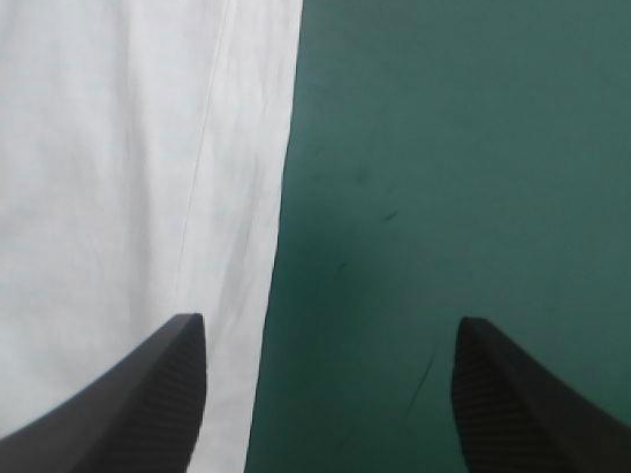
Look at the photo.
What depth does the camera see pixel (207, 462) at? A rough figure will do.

approx. 27 cm

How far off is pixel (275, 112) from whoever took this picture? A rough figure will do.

approx. 26 cm

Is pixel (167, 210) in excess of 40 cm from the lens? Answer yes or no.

no

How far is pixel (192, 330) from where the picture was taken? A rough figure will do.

approx. 11 cm

